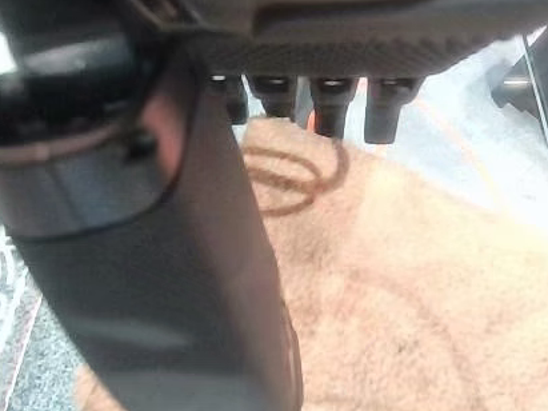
Checking: how far is the spot at (247,204) from my camera right now? Report lengths in cm. Tell me briefly.
Somewhere near 8.7 cm.
Checking: how far is the spot at (355,48) from my camera right now? Report lengths in cm. Tell me briefly.
Somewhere near 6.6 cm.
Checking: how far is the spot at (260,72) from my camera right now? Report lengths in cm. Tell me briefly.
Somewhere near 7.7 cm.
Checking: how far is the spot at (464,48) from my camera right now? Report lengths in cm. Tell me briefly.
Somewhere near 6.3 cm.
Checking: how far is the spot at (206,40) from my camera right now? Report lengths in cm. Tell me briefly.
Somewhere near 6.3 cm.
Checking: how far is the spot at (218,135) from my camera right now? Report lengths in cm. Tell me briefly.
Somewhere near 7.3 cm.
depth from camera for the spot at (226,288)
Report lengths in cm. Tell me briefly.
Looks like 8.0 cm.
